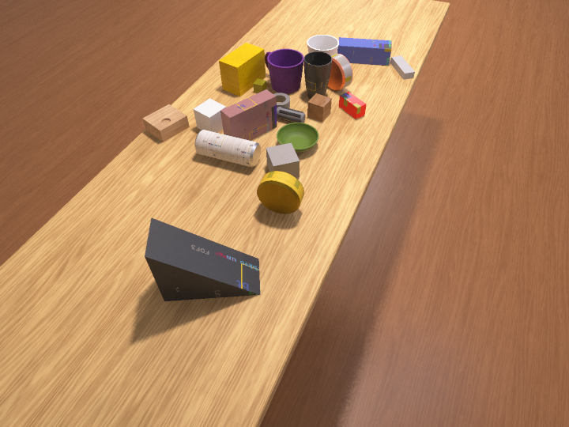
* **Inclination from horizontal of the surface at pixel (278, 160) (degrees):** 2°
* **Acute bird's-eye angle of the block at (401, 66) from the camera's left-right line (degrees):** 76°
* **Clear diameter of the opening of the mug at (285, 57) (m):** 0.083 metres
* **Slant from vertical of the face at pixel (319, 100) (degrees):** 89°
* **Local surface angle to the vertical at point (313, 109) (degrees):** 0°
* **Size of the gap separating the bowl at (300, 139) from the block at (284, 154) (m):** 0.005 metres
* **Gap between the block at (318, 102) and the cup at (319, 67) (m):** 0.024 metres
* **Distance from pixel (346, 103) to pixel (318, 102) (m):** 0.073 metres
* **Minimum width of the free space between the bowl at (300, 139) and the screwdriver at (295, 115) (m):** 0.019 metres
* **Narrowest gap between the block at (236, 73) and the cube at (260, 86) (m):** 0.011 metres
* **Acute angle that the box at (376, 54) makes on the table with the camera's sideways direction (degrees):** 9°
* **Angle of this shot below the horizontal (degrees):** 49°
